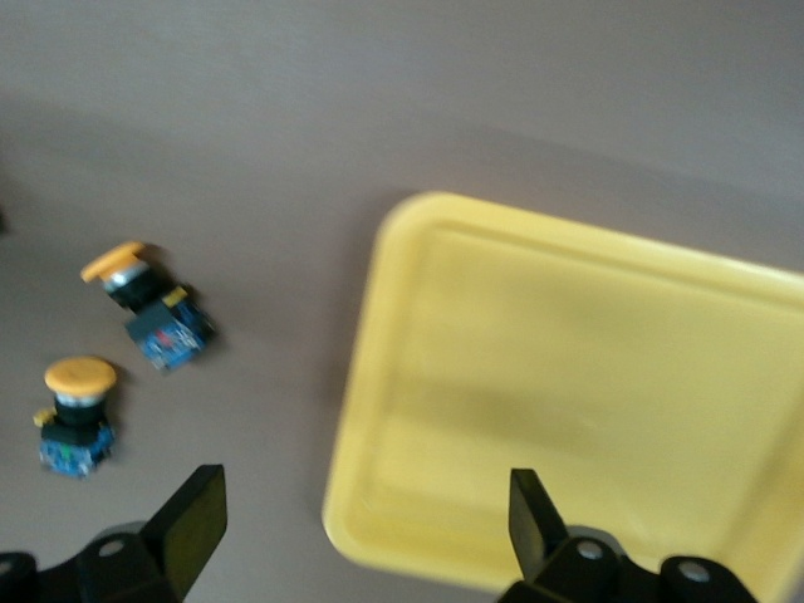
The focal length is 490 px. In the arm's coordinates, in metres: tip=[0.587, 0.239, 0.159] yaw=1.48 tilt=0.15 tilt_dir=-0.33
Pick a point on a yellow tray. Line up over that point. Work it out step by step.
Yellow tray: pixel (621, 364)
Where the gripper would land: (393, 339)
Gap right in the image ≈ 0.151 m
Gap up in the image ≈ -0.026 m
Image right, in the arm's axes = (cos(yaw), sin(yaw)) = (cos(1.48), sin(1.48)) = (0.091, 0.996)
Image up, in the arm's axes = (-sin(yaw), cos(yaw)) = (-0.996, 0.091)
Move = gap right * image right + gap up * image up = 0.151 * (0.091, 0.996) + (-0.026) * (-0.996, 0.091) = (0.040, 0.148) m
Goal = tip + move = (0.587, 0.239) + (0.040, 0.148) = (0.627, 0.387) m
Distance to move = sqrt(0.040^2 + 0.148^2) = 0.153 m
Already lined up (within 0.02 m)? 0.153 >= 0.02, so no
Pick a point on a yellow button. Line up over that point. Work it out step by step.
Yellow button: pixel (82, 376)
Where the gripper would land: (393, 339)
Gap right in the image ≈ -0.203 m
Gap up in the image ≈ -0.025 m
Image right, in the arm's axes = (cos(yaw), sin(yaw)) = (cos(1.48), sin(1.48)) = (0.091, 0.996)
Image up, in the arm's axes = (-sin(yaw), cos(yaw)) = (-0.996, 0.091)
Move = gap right * image right + gap up * image up = -0.203 * (0.091, 0.996) + (-0.025) * (-0.996, 0.091) = (0.006, -0.204) m
Goal = tip + move = (0.587, 0.239) + (0.006, -0.204) = (0.593, 0.035) m
Distance to move = sqrt(0.006^2 + (-0.204)^2) = 0.204 m
Already lined up (within 0.02 m)? 0.204 >= 0.02, so no
